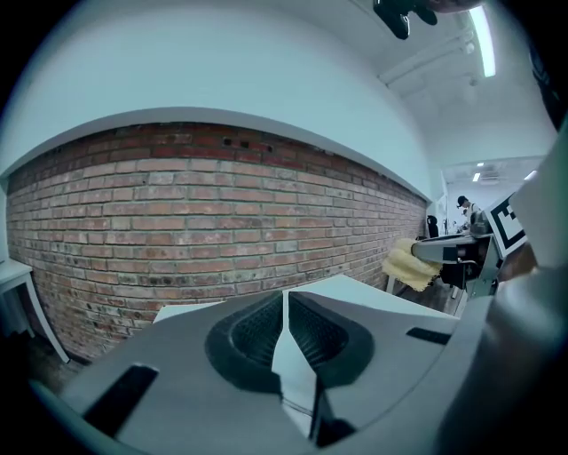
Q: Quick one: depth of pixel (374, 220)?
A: 38 in from the camera.
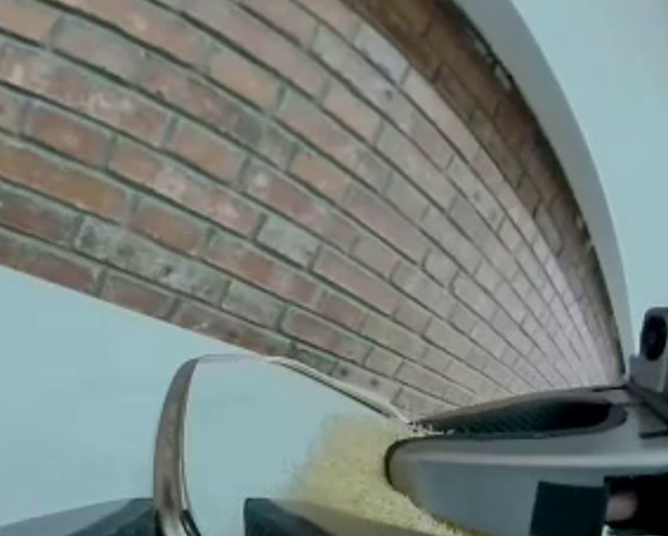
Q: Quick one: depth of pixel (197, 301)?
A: 20 in from the camera.
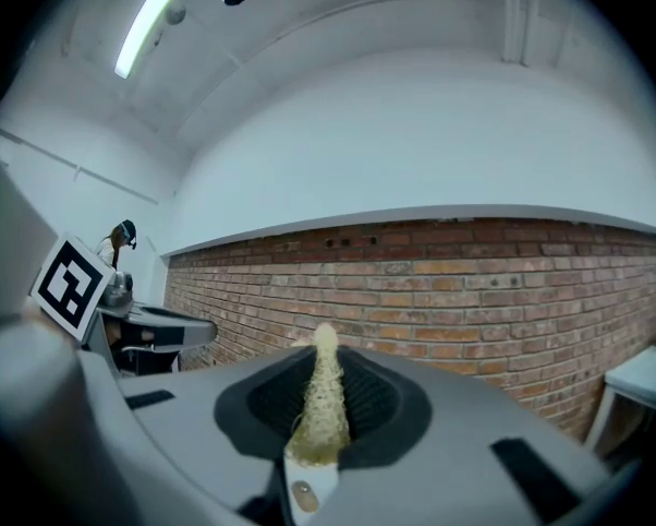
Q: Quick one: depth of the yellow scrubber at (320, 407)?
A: 3 in from the camera.
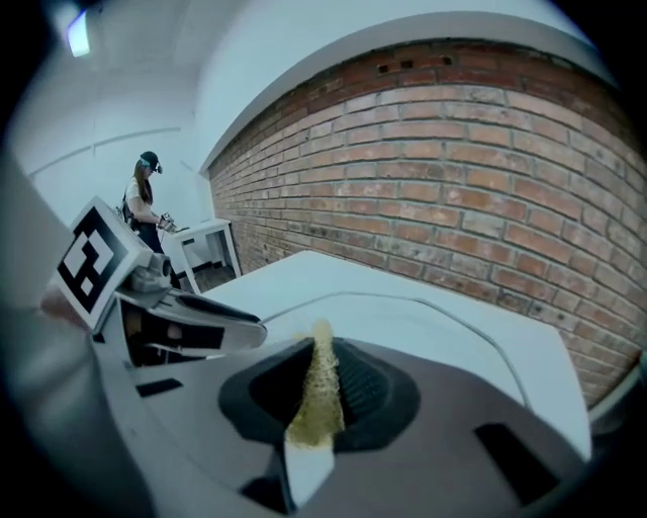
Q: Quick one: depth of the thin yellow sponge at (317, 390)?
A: 3 in from the camera.
